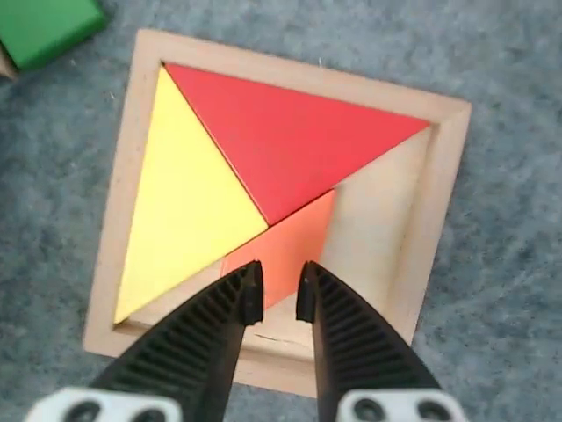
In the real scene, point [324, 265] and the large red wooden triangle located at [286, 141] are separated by 0.050 m, point to point.
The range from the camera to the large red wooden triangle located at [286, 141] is 0.147 m.
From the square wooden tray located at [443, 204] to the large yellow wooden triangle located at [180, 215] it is 0.100 m.
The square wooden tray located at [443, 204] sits 0.153 m from the camera.
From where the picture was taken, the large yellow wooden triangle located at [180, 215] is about 0.150 m away.
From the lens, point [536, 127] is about 0.152 m away.
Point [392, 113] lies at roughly 0.147 m from the camera.
